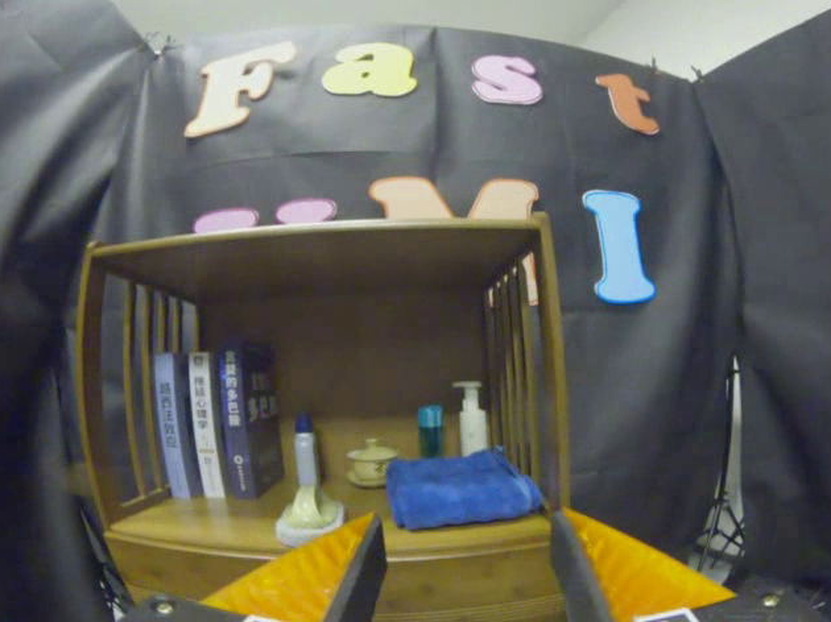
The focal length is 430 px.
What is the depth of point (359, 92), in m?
0.86
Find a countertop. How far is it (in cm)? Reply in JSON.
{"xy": [210, 529], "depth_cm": 41.2}
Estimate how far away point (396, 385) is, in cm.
75.9
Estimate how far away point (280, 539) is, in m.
0.39
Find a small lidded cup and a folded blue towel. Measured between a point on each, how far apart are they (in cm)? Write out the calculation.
Small lidded cup: at (372, 461), depth ≈ 62.4 cm
Folded blue towel: at (461, 489), depth ≈ 47.2 cm
Difference across the image ≈ 13.7 cm
Depth difference = 62.4 - 47.2 = 15.2 cm
Total distance = sqrt(difference across the image^2 + depth difference^2) = sqrt(13.7^2 + 15.2^2) = 20.5 cm
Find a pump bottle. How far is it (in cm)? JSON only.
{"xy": [472, 418], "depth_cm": 68.5}
